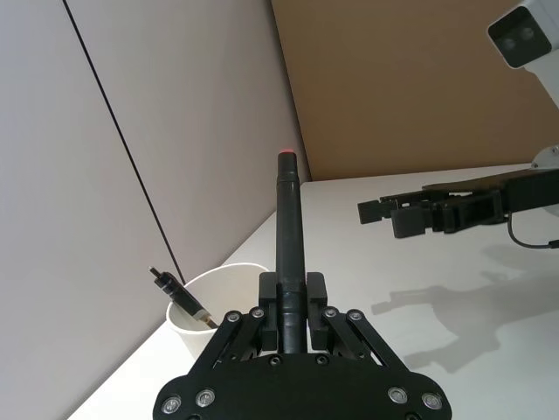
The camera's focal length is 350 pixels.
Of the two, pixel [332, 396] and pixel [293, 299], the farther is pixel [293, 299].
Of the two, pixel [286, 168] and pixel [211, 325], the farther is pixel [211, 325].
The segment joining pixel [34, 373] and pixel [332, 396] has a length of 13.8 inches.
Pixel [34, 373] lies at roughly 12.9 inches from the camera.
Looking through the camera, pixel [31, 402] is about 12.8 inches away.
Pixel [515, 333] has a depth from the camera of 12.0 inches.
